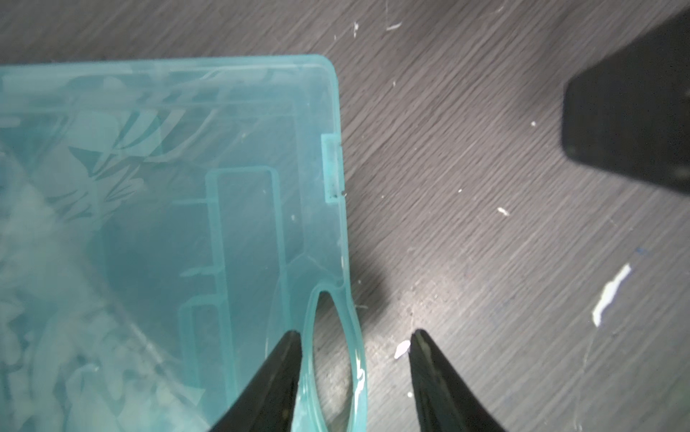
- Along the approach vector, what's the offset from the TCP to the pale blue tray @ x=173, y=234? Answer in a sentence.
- The pale blue tray lies ahead of the gripper tips, along the gripper axis, by 2.9 cm.
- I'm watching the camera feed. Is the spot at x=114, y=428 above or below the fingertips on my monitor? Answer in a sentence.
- In the photo, the spot at x=114, y=428 is below the fingertips.
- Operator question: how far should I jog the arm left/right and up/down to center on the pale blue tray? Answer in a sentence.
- For a straight-on approach to the pale blue tray, shift the end effector 7.8 cm to the left and 3.0 cm up.
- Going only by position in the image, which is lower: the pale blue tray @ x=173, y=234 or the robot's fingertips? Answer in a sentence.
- In the image, the robot's fingertips appear lower than the pale blue tray @ x=173, y=234.
